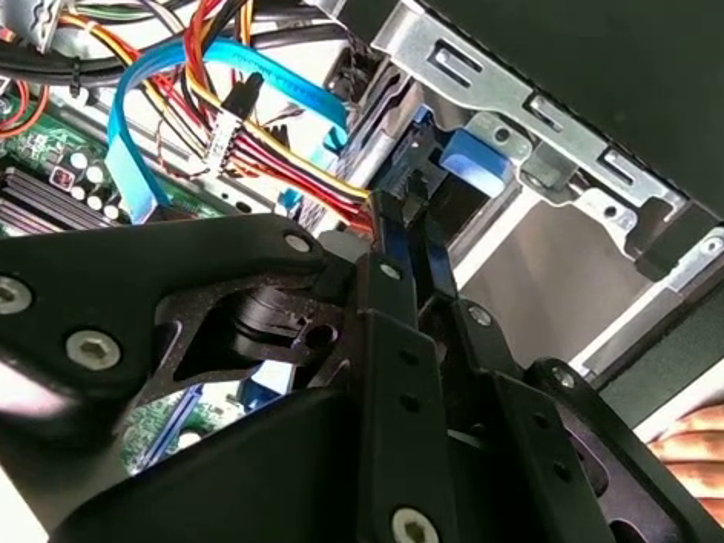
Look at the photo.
Prompt: What depth would a depth sensor at the camera report for the disk at (473, 161)? Round it.
Response: That's 0.15 m.

Prompt: How far from the camera would you say pixel (194, 457) is? Round it.
Response: Its depth is about 0.07 m.

Prompt: Say how far pixel (252, 192) is from pixel (235, 519). Round it.
Response: About 0.27 m apart.

Prompt: Depth of pixel (611, 329) from the viewer? Round it.
Response: Pixel (611, 329) sits about 0.17 m away.

Prompt: What is the Euclidean distance between the disk at (473, 161) and pixel (657, 330)? Round it.
Response: It comes to 0.07 m.

Prompt: Pixel (252, 192) vs pixel (657, 330), which is nearer the lens?
Response: Pixel (657, 330) sits closer.

Prompt: How far off is pixel (611, 329) from pixel (321, 3)? Round it.
Response: Just about 0.11 m.

Prompt: I need the actual distance from pixel (34, 218) to pixel (194, 457), not the on-screen one. Round it.
Response: Roughly 0.30 m.

